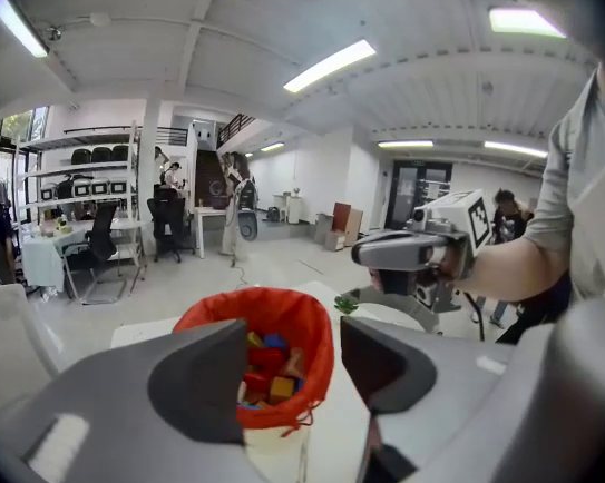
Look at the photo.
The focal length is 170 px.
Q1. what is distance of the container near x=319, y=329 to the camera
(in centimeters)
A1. about 19.1 cm

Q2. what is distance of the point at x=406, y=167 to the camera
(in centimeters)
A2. about 444.7 cm

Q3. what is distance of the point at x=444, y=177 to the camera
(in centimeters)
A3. about 373.1 cm

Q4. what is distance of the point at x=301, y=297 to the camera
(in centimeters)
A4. about 23.1 cm

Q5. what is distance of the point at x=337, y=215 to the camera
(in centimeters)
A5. about 368.0 cm

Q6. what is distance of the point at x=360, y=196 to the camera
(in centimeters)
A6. about 400.4 cm

